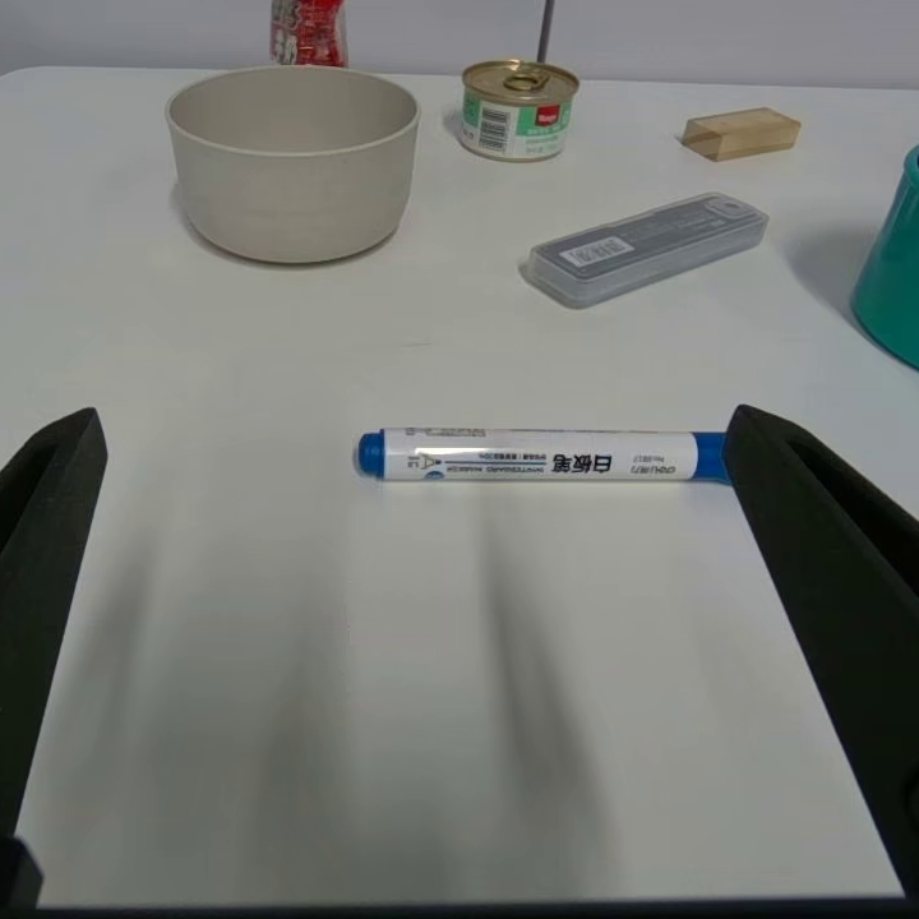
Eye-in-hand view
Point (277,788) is 0.0 in above the table.
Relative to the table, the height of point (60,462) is 4.3 in.
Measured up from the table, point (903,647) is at 4.4 in.
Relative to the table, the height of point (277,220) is 1.0 in.
